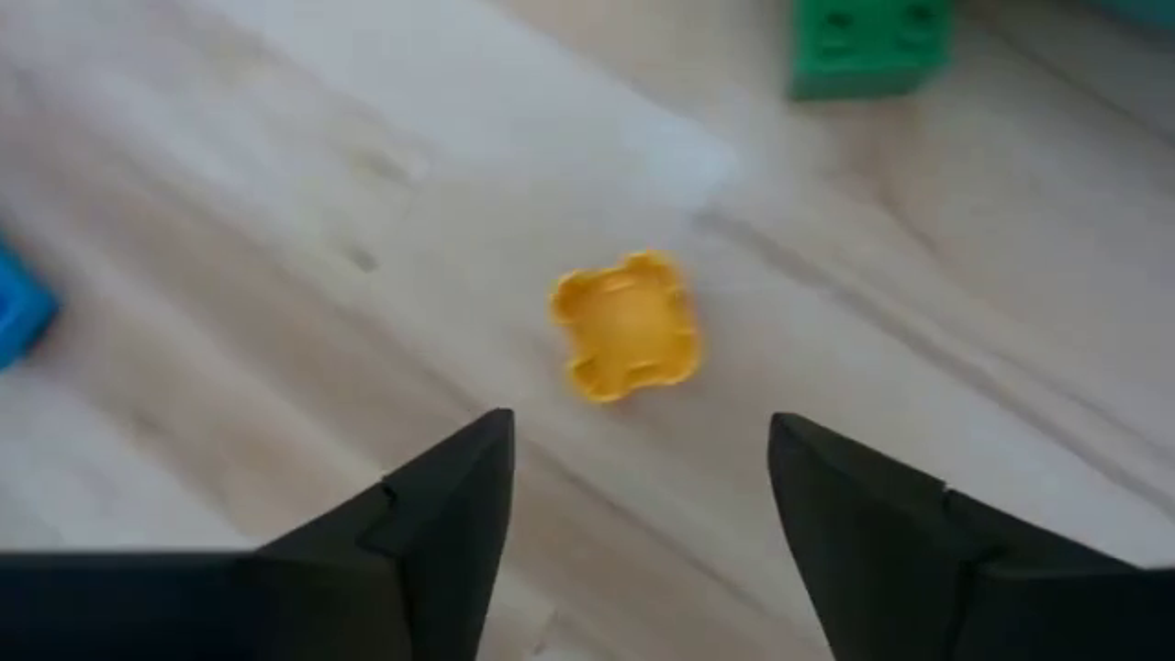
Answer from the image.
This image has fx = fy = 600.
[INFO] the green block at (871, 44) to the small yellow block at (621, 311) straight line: 3.2 inches
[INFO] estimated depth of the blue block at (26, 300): 7.3 inches
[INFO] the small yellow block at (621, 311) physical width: 1.2 inches
